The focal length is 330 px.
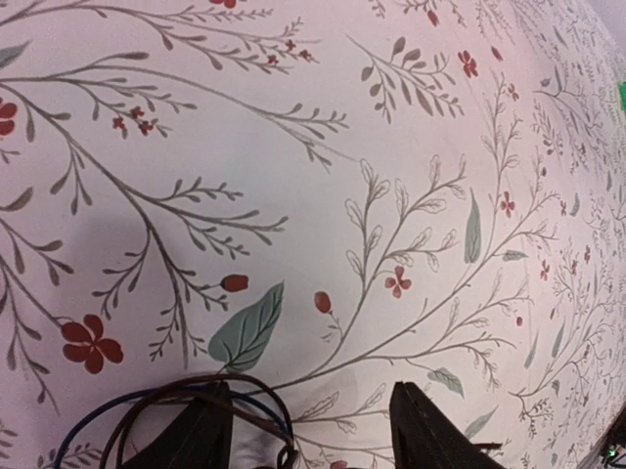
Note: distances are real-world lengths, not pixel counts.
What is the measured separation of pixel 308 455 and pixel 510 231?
148 mm

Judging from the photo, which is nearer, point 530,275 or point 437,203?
point 437,203

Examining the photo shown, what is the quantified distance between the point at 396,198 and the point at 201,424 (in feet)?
0.333

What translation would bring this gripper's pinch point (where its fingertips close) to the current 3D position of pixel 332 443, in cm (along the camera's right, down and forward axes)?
(0.8, 3.1, 1.8)

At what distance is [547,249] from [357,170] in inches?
6.06

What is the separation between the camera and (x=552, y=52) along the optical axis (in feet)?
0.692

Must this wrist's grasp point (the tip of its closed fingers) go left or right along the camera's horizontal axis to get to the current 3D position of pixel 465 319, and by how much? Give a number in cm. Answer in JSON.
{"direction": "right", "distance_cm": 7.3}

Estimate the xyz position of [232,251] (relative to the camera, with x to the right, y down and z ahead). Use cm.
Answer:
(-2.4, 0.7, 9.9)

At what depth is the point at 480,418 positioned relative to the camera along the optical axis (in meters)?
0.150

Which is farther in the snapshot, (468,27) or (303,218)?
(468,27)

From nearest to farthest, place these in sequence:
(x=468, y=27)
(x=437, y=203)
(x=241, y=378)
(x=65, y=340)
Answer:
1. (x=65, y=340)
2. (x=241, y=378)
3. (x=437, y=203)
4. (x=468, y=27)

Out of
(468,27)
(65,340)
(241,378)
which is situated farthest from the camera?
(468,27)

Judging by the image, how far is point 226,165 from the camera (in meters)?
0.099

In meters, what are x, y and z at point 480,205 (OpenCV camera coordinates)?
(0.083, -0.012, 0.148)

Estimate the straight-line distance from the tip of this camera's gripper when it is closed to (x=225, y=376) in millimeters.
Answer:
28

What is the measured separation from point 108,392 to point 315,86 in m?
0.124

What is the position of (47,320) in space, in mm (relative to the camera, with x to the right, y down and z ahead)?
(-77, 27, 75)

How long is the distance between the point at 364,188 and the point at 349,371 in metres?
0.068

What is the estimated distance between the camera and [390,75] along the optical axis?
5.01 inches

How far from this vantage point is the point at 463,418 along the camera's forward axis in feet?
0.470

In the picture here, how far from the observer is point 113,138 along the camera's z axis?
0.278ft

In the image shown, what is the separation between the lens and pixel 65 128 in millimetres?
78

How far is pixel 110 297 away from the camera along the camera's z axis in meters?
0.083

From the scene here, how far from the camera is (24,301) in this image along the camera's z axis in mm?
72

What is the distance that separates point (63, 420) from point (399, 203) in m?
0.143

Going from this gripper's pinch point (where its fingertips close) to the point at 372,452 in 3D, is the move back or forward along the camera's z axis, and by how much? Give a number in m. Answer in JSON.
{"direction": "forward", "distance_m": 0.025}

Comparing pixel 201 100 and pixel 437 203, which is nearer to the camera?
pixel 201 100
